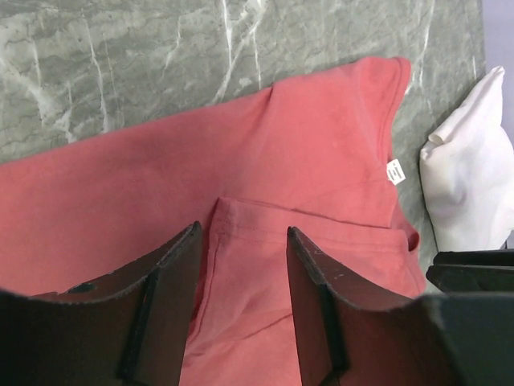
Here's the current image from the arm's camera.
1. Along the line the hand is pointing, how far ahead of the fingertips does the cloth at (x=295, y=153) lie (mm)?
77 mm
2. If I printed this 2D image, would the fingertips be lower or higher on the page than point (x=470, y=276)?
higher
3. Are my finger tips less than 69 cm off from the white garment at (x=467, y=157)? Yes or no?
yes
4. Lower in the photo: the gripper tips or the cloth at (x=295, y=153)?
the gripper tips
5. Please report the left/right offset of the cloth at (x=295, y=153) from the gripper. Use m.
0.03 m to the right
